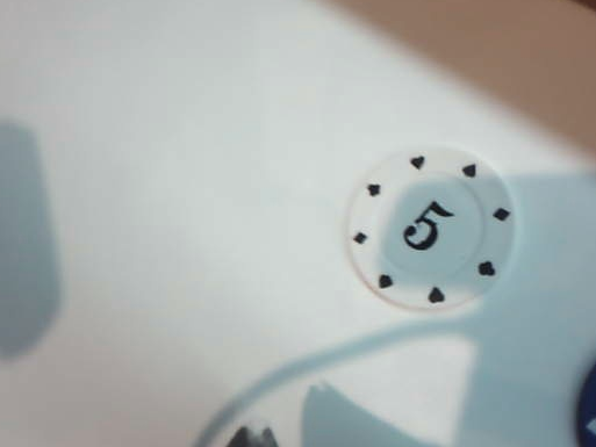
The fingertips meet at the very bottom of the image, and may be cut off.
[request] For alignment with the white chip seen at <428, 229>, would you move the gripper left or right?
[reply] Easy: right.
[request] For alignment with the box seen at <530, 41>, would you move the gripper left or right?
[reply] Easy: right.
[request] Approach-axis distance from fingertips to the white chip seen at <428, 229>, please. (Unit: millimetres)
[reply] About 44 mm, forward only.
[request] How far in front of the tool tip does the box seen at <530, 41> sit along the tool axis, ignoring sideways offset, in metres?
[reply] 0.066 m in the pointing direction.
